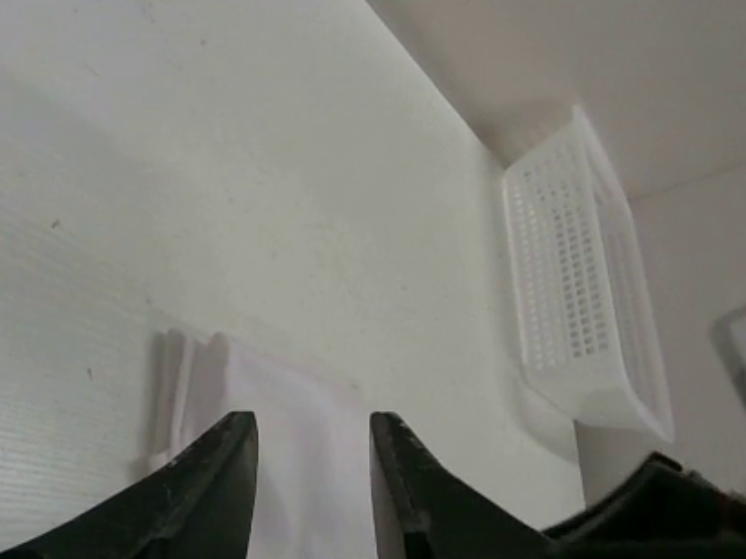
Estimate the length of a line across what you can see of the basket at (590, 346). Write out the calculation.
Actual span ≈ 32.2 cm
Edges: (545, 139), (605, 424)
Span in the image = sqrt((605 - 545)^2 + (424 - 139)^2) = 291 px
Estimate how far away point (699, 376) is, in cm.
84.3
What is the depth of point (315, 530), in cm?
38.9
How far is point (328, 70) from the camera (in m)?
0.532
